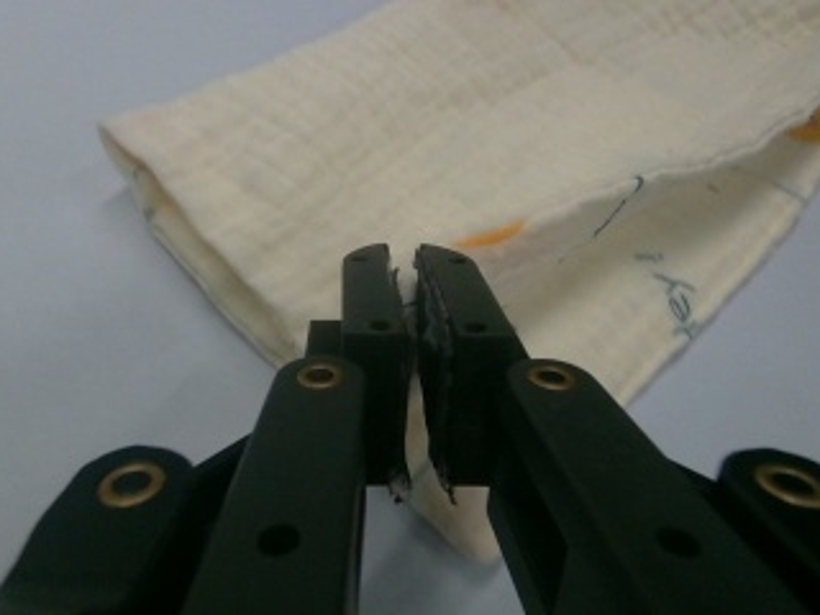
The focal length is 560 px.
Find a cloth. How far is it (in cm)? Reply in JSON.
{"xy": [465, 142], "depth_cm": 17.2}
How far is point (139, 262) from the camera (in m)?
0.15
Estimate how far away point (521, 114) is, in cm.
18.1
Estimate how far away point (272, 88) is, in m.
0.17
